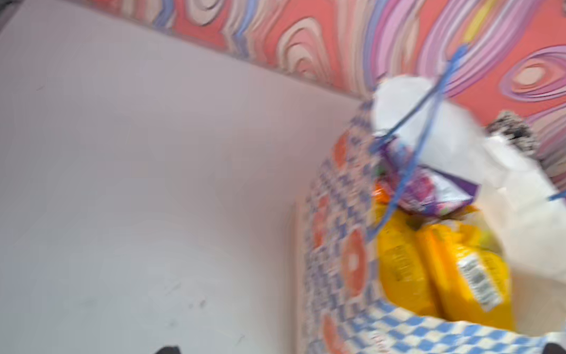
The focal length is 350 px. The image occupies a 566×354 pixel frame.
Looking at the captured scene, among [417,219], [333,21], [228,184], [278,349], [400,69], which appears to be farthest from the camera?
[400,69]

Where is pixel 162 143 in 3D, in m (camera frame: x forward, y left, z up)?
(0.537, 0.160, 0.045)

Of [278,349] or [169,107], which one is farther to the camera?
[169,107]

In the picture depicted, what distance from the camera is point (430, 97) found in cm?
34.8

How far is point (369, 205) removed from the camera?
0.25 metres

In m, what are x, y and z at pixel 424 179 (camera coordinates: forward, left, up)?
(0.367, -0.157, -0.002)

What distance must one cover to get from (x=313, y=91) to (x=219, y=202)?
0.979ft

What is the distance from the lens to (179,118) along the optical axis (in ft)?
1.86

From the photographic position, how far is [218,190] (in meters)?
0.52

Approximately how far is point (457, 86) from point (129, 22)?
649 mm

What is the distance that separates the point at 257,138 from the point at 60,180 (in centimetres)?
25.4

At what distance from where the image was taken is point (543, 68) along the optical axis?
67.2cm

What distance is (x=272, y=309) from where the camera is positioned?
0.46 m

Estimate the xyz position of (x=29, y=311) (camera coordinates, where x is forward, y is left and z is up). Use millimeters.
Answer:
(399, 236, -120)

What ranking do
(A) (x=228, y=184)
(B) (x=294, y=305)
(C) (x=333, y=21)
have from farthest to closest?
(C) (x=333, y=21), (A) (x=228, y=184), (B) (x=294, y=305)

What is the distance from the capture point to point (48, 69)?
1.778 feet

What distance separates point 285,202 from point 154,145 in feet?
0.64

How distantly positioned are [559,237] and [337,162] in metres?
0.27

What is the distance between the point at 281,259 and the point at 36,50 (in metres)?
0.43

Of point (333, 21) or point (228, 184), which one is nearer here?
point (228, 184)

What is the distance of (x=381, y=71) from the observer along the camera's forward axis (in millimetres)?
713

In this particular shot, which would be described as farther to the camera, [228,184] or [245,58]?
[245,58]

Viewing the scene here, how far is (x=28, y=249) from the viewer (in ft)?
1.40
